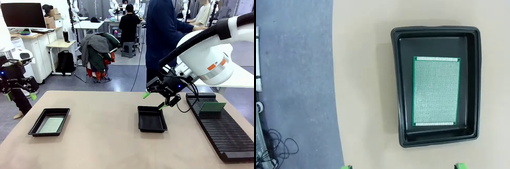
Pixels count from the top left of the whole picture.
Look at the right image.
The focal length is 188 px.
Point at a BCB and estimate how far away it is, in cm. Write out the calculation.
Position in the image: (436, 90)
Opposite edges: (435, 125), (436, 56)
Apparent size = sqrt((436 - 435)^2 + (125 - 56)^2) = 69 px
True size: about 11.9 cm
Depth = focal length * true size / apparent size = 188 * 11.9 / 69 = 32.4 cm
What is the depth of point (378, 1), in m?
0.265
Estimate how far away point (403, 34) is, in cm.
26.4
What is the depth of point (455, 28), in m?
0.256
